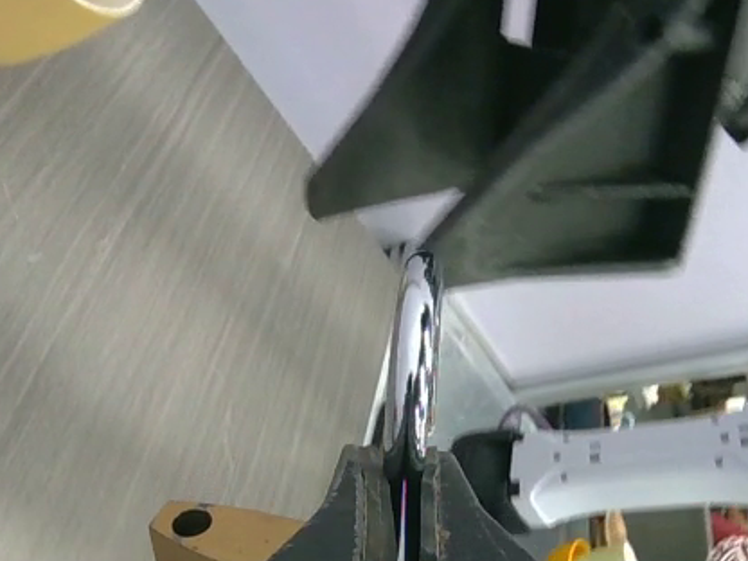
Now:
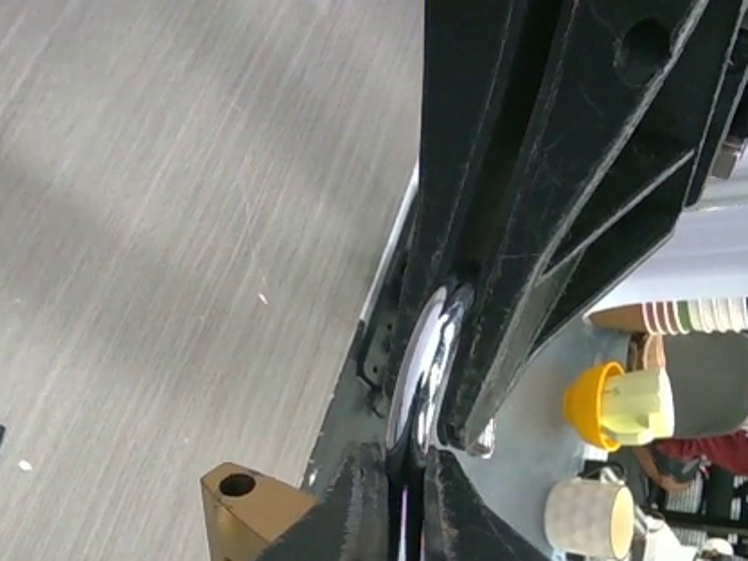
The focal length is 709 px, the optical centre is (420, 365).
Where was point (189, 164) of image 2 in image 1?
[176, 433]
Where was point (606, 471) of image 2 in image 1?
out of view
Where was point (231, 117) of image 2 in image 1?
[211, 381]
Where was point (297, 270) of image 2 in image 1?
[278, 512]
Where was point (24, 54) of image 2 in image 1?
[28, 365]
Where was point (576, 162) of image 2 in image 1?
moved
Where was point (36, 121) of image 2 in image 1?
[39, 424]
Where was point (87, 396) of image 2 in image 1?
out of view
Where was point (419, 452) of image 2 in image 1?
on the gripper
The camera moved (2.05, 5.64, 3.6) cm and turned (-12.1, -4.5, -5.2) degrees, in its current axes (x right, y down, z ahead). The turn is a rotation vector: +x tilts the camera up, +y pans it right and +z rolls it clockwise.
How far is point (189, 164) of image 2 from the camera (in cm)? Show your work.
In image 1: (176, 433)
Lens distortion: small
Corrected for the turn = (176, 433) rotated by (12.1, 4.5, 5.2) degrees = (237, 263)
Disparity in y = 263 - 164 = 99 px
Pixels from centre = 263 - 365 = -102 px
Depth = (focal length · move down - pixels from centre · move ahead) / disparity = (709 · 5.64 - (-102) · 3.6) / 99 = (3998.76 - (-367.2)) / 99 = 4365.96 / 99 = 44.1 cm
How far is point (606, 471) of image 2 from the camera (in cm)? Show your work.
In image 1: out of view, so can't triangulate
Depth by eye ≈ 91.4 cm
